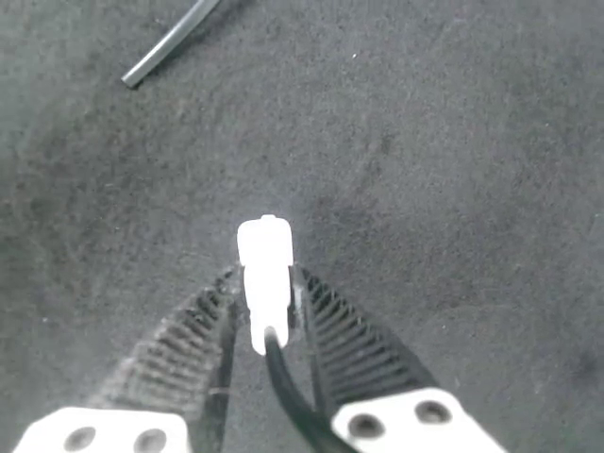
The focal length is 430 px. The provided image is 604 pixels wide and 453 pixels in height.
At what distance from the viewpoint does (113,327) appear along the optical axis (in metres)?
0.153

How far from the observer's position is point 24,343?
15.1 cm

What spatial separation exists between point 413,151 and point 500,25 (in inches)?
2.04

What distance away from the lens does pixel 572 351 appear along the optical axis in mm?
174

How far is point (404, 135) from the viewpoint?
0.497 feet

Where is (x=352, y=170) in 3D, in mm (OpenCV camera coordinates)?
(20, -18, 152)

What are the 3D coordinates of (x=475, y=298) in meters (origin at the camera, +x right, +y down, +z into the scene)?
(0.068, 0.030, 0.165)

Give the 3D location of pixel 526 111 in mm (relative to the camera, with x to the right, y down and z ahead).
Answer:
(82, -39, 155)

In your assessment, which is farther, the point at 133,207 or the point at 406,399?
the point at 133,207

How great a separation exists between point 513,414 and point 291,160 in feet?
0.452

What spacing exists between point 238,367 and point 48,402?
0.069 meters

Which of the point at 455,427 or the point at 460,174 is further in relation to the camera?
the point at 460,174

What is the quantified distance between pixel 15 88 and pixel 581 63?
7.60 inches

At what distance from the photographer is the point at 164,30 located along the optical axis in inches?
5.42

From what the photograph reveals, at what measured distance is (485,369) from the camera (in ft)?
0.561

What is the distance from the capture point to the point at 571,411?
17.9 centimetres

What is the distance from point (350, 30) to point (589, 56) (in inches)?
3.45

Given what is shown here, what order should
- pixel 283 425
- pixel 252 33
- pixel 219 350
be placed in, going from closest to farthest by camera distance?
pixel 219 350
pixel 252 33
pixel 283 425

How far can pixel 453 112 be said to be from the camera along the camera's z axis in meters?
0.152

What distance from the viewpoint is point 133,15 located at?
136 mm

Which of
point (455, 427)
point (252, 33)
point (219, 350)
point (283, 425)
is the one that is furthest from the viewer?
point (283, 425)

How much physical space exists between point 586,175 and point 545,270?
39 mm

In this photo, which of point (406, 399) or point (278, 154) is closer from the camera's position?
point (406, 399)
